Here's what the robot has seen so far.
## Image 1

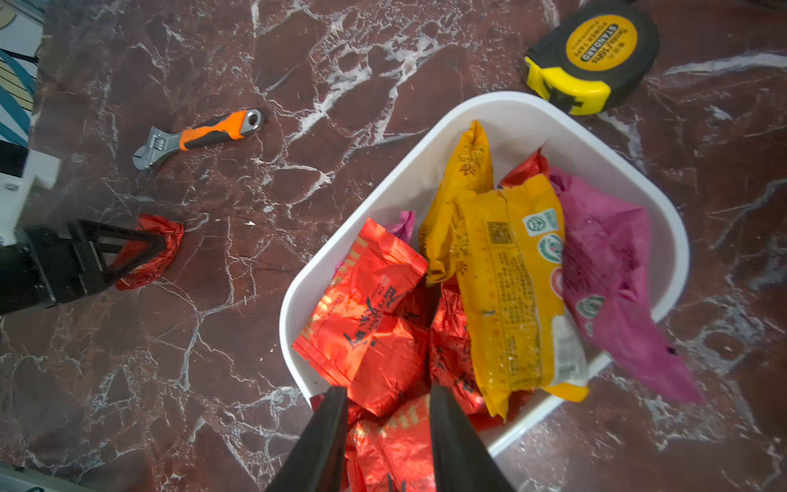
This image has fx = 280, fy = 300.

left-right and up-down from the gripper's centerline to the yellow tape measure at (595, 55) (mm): right 145, then up 111
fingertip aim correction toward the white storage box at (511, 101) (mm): right 79, then up 84
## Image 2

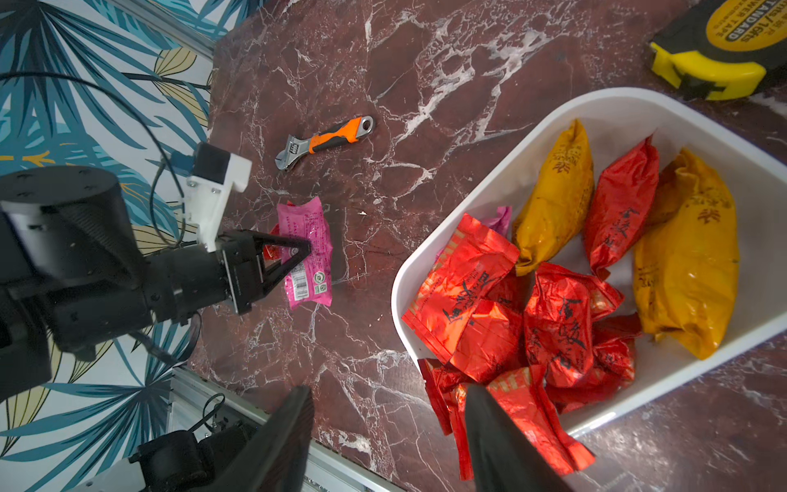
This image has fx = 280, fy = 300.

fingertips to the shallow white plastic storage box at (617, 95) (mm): 223
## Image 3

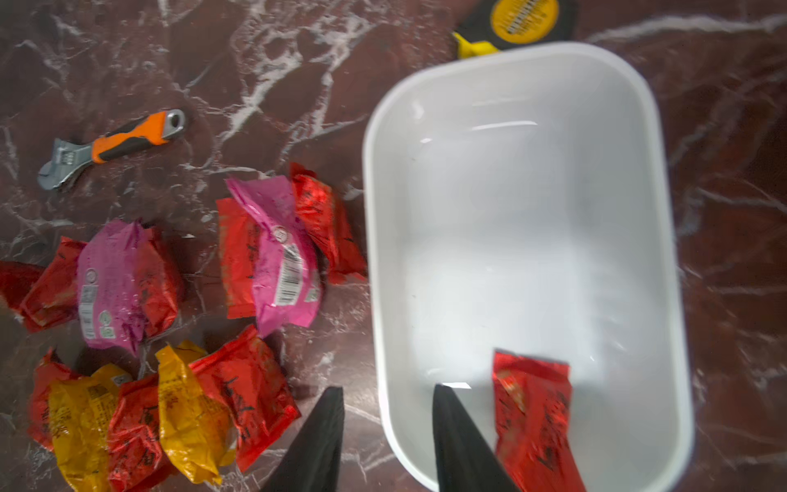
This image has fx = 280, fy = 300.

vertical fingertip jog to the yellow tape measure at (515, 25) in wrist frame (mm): up 128
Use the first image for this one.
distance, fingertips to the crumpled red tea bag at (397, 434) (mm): 71
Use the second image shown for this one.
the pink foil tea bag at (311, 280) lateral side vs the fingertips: left
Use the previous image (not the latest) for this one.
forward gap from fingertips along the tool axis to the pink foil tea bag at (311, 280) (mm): 239
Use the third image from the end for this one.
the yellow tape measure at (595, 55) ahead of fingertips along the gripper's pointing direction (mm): 167
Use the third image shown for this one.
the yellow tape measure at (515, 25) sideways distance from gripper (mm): right 88
